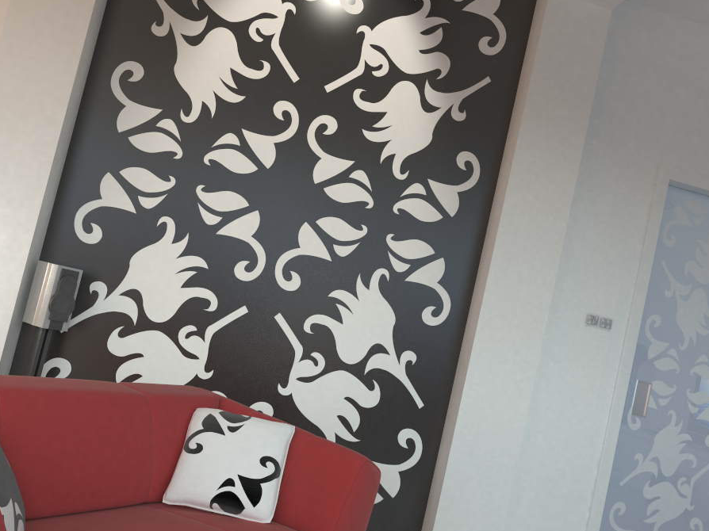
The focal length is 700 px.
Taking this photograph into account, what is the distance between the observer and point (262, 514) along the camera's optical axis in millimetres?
2485

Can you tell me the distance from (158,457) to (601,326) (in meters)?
2.82

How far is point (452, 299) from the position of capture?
4.14m

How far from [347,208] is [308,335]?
30.2 inches

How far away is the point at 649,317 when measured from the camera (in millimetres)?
4417

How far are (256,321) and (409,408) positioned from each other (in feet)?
3.34

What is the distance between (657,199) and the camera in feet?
14.2

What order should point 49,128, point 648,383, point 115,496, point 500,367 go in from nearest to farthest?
point 115,496 < point 49,128 < point 500,367 < point 648,383

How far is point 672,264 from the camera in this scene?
4.46 metres

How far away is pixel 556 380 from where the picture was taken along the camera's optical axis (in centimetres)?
421

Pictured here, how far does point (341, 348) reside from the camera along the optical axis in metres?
4.02

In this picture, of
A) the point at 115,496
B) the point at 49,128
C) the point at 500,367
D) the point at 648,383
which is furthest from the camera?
the point at 648,383

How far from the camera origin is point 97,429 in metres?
2.35

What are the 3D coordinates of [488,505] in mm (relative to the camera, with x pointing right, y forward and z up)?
(747, 3900, -1341)

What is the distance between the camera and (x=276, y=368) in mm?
3961

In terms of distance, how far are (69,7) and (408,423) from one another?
2903 mm

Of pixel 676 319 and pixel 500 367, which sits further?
pixel 676 319

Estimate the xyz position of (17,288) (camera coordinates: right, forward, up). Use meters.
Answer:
(-1.71, 3.59, -0.12)

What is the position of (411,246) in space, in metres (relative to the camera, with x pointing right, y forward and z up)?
(0.34, 4.11, 0.11)

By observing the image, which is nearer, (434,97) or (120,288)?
(120,288)

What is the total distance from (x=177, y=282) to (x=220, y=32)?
4.71 feet

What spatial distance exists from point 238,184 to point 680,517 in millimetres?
3421

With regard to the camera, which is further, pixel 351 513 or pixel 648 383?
pixel 648 383
